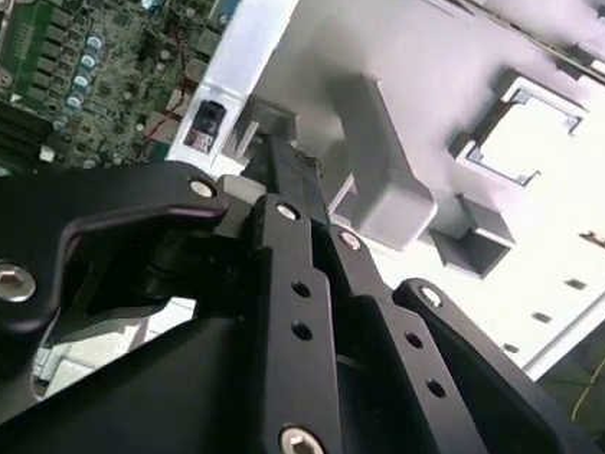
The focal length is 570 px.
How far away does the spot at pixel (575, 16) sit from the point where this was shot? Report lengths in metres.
0.34 m
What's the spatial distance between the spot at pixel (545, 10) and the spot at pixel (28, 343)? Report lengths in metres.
0.36 m
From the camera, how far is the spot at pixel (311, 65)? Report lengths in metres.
0.35 m
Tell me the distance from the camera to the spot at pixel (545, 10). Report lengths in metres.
0.34 m
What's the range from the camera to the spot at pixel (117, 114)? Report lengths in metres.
0.35 m
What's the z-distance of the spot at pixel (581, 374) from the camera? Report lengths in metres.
1.74 m
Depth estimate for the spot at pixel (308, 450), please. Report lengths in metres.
0.07 m
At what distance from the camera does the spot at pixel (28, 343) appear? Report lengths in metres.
0.07 m
